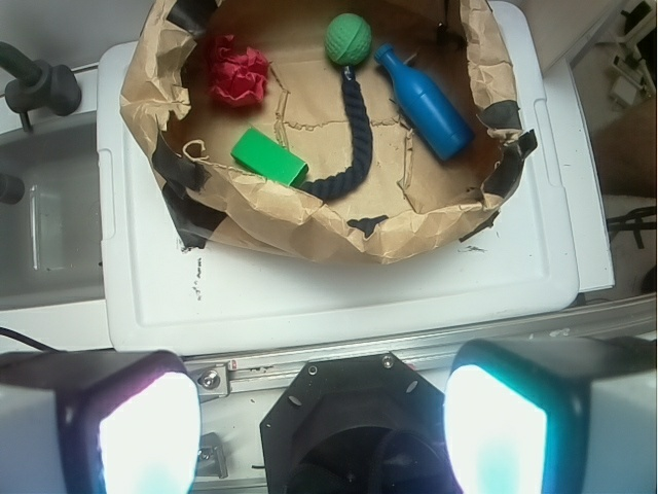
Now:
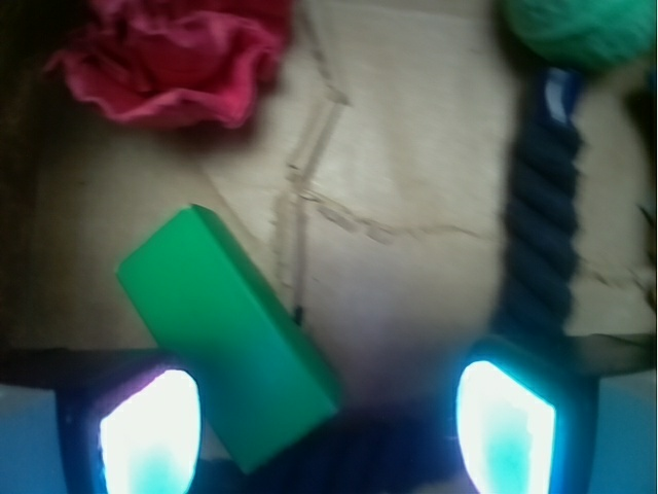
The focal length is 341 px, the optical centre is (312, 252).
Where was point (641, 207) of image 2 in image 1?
[390, 99]
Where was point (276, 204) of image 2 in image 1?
[274, 126]
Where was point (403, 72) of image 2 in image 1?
[304, 80]
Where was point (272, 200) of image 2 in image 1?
[273, 125]
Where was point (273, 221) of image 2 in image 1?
[274, 131]
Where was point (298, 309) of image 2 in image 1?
[289, 152]
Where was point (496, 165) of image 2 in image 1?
[339, 99]
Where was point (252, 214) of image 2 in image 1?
[267, 131]
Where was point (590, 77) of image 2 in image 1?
[362, 66]
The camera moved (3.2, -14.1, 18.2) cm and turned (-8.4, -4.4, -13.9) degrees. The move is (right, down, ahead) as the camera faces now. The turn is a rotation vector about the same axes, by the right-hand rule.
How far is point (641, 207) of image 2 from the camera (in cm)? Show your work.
Same point in image 1: (390, 99)
Lens distortion: too large to triangulate
Estimated depth ≈ 8.8 cm
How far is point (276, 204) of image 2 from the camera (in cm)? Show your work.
Same point in image 1: (274, 126)
Lens distortion: small
With the camera's turn undone = (274, 126) rotated by (8.4, 4.4, 13.9) degrees = (338, 64)
Shift in y = 64 − 204 = -140 px
Pixels from centre = 64 − 252 = -188 px
Depth = (focal length × move down − pixels from centre × move ahead) / shift = (341 × (-14.1) − (-188) × 18.2) / (-140) = (-4808.1 − (-3421.6)) / (-140) = -1386.5 / (-140) = 9.9 cm
